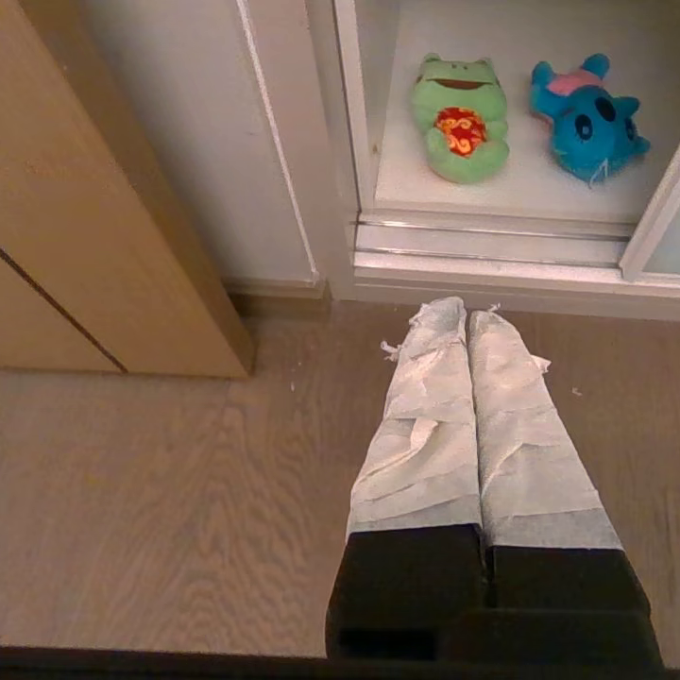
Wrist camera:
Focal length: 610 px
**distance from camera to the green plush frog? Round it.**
77 cm from the camera.

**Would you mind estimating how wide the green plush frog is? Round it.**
I'd say 12 cm.

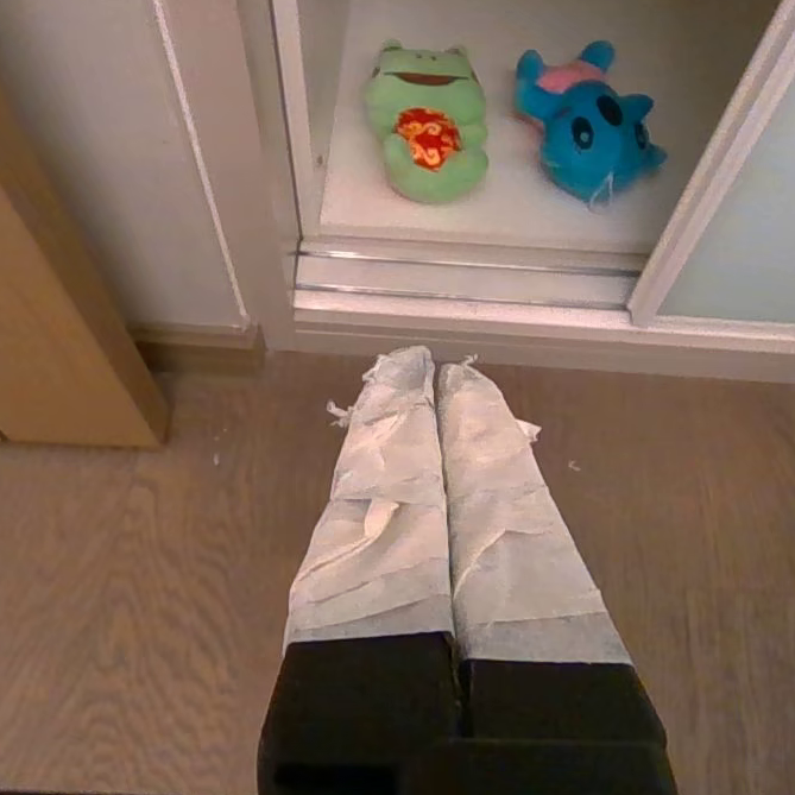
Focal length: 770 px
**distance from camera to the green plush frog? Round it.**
77 cm from the camera.

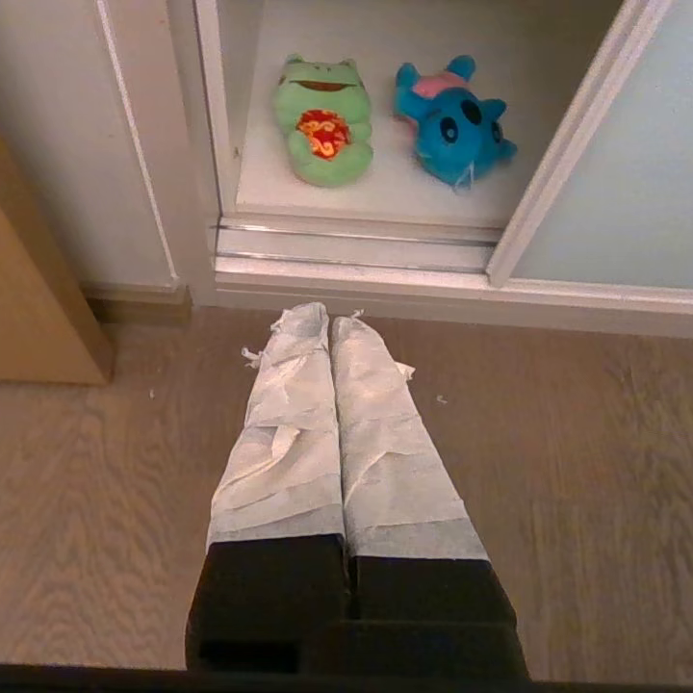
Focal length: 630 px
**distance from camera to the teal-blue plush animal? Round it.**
74 cm from the camera.

